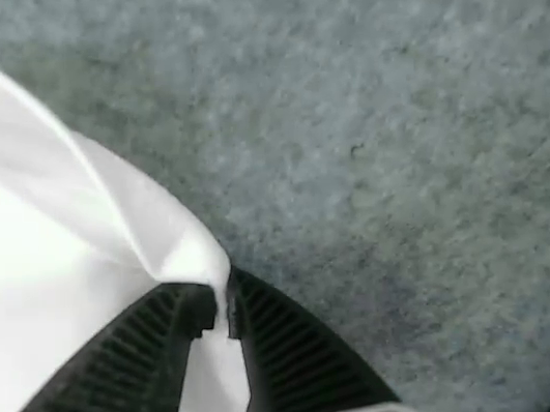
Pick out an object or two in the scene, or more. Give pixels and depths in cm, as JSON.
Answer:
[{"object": "white shirt", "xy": [26, 232], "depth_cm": 11.0}]

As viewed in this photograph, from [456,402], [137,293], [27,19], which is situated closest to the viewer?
[27,19]

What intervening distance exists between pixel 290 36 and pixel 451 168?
5.0 cm

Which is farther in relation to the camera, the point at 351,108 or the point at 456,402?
the point at 456,402

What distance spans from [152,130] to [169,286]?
37mm

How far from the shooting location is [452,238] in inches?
4.83

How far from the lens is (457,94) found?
4.37 inches

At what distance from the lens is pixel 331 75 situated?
107mm

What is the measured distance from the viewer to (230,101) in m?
0.106

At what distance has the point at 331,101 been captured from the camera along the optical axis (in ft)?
0.356

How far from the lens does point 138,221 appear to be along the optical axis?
0.109 m

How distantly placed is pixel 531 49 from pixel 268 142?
2.45 inches

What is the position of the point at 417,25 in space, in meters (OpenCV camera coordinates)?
(0.031, -0.039, 0.105)

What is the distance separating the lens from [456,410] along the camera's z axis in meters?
0.141

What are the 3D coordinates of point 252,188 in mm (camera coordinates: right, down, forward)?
(-5, -4, 113)

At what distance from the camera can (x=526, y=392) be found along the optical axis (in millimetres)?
141

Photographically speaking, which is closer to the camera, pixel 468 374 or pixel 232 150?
pixel 232 150

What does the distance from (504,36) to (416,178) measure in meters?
0.036
